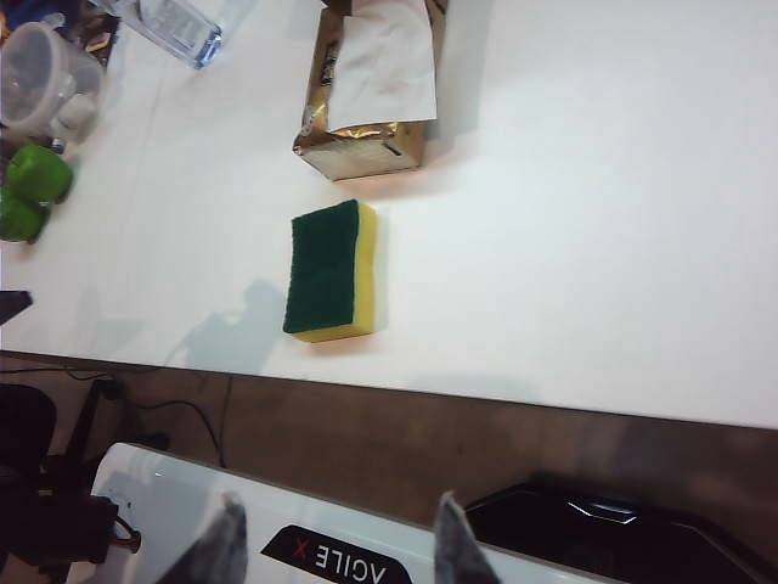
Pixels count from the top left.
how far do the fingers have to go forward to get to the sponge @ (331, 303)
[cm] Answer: 29.0
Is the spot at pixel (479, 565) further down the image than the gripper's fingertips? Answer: Yes
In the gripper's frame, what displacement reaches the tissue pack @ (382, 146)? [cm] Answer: left: 0.9, then down: 4.4, then forward: 35.2
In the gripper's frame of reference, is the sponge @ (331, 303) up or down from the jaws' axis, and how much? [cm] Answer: down: 14.6
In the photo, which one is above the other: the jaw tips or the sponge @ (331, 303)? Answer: The sponge @ (331, 303)
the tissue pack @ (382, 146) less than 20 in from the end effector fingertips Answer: Yes
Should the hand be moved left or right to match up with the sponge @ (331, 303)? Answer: left
